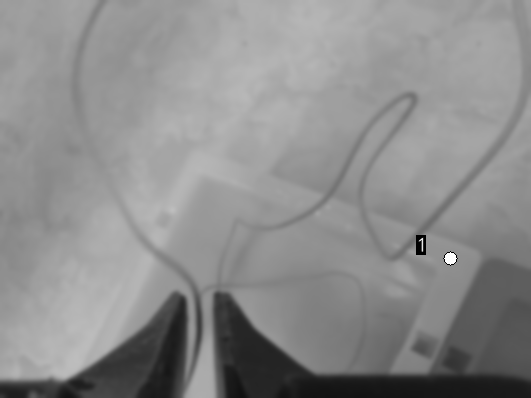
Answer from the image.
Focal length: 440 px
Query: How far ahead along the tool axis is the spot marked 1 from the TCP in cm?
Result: 0.7 centimeters.
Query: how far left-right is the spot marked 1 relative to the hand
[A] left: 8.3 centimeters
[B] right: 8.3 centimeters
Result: B
